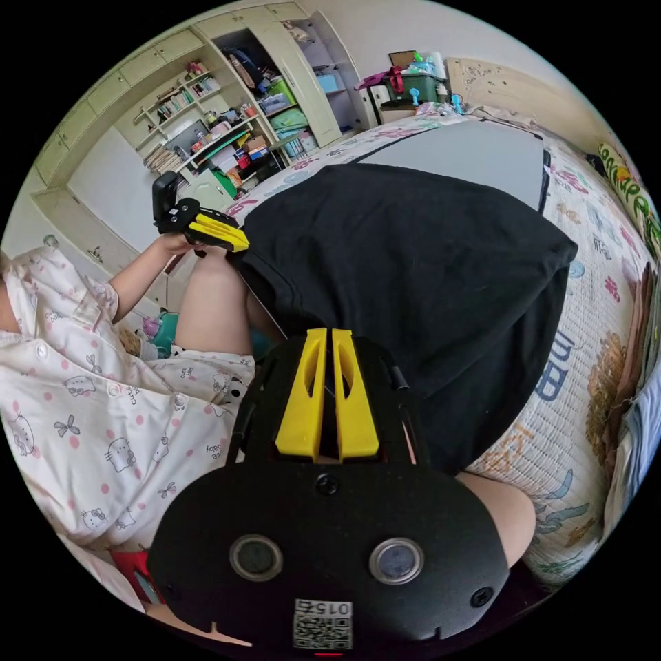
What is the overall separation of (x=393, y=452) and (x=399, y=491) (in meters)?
0.016

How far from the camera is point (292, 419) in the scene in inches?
2.67

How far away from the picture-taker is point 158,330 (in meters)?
0.980

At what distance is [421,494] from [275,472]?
0.139ft

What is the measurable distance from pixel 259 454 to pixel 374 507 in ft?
0.130

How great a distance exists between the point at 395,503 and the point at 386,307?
0.155 metres

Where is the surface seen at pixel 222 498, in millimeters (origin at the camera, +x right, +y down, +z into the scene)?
(-30, 46, 39)

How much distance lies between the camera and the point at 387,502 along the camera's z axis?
4.0 cm

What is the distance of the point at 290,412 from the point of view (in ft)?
0.231

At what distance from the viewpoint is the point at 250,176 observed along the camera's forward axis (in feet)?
6.262

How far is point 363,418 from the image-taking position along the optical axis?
0.068 metres

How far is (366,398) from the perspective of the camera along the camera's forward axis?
0.075 meters

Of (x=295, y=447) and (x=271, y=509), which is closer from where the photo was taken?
(x=271, y=509)

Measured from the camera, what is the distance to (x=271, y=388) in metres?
0.079

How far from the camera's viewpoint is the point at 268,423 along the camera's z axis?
66 millimetres

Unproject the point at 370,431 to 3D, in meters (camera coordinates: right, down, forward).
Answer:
(0.015, 0.033, 0.064)

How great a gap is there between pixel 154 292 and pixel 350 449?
2844 mm

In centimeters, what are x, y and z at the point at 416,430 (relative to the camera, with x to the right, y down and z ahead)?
(3.3, 3.4, 6.3)
